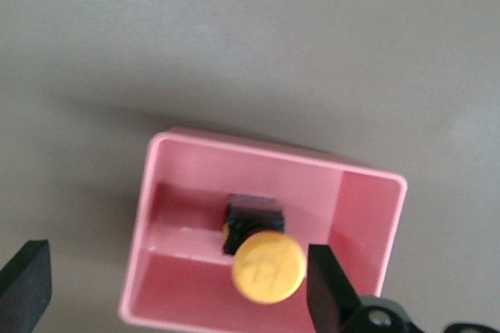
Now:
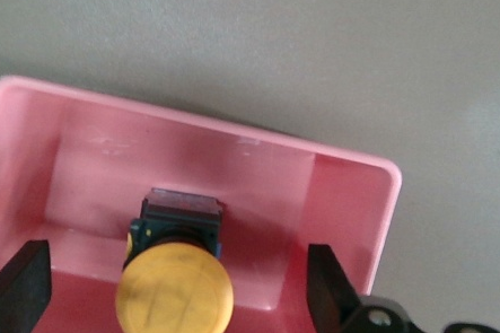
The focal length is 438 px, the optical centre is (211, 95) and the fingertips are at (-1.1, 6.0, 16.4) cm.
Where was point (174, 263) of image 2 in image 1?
[270, 244]
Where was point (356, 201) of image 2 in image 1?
[376, 201]
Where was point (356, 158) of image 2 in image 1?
[373, 173]
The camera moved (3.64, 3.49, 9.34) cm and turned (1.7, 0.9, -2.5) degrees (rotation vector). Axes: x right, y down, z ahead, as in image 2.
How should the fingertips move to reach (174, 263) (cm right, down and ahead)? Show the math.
In image 1: (270, 244)
Lens distortion: small
Corrected for the turn = (270, 244) rotated by (-1.7, -0.9, 2.5) degrees = (257, 261)
Parallax in x = 257 − 174 = 83 px
Pixels from centre = 257 − 211 = 46 px
Depth = (focal length × move right − pixels from centre × move ahead) ÷ parallax = (438 × 3.64 − 46 × 9.34) ÷ 83 = (1594.32 − 429.64) ÷ 83 = 1164.68 ÷ 83 = 14.0 cm
Right of the camera = (x − centre x) × depth ÷ focal length = (174 − 211) × 14.0 ÷ 438 = -1.2 cm
Down from the camera = (y − centre y) × depth ÷ focal length = (263 − 95) × 14.0 ÷ 438 = 5.4 cm
From the fingertips = (right, down, depth) − fingertips = (-1.2, 5.4, 14.0) − (-1.1, 6.0, 16.4) = (-0.1, -0.6, -2.4) cm
Between the fingers? yes
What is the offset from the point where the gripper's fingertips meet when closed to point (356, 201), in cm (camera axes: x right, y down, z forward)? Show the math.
In image 1: (376, 201)
Lens distortion: small
Corrected for the turn = (376, 201) rotated by (-1.7, -0.9, 2.5) degrees = (364, 221)
Parallax in y = 221 − 201 = 20 px
Pixels from centre = 221 − 95 = 126 px
Depth = (focal length × move down − pixels from centre × move ahead) ÷ parallax = (438 × 3.49 − 126 × 9.34) ÷ 20 = (1528.62 − 1176.84) ÷ 20 = 351.78 ÷ 20 = 17.6 cm
Right of the camera = (x − centre x) × depth ÷ focal length = (356 − 211) × 17.6 ÷ 438 = 5.8 cm
Down from the camera = (y − centre y) × depth ÷ focal length = (201 − 95) × 17.6 ÷ 438 = 4.3 cm
From the fingertips = (right, down, depth) − fingertips = (5.8, 4.3, 17.6) − (-1.1, 6.0, 16.4) = (6.9, -1.7, 1.2) cm
Between the fingers? no
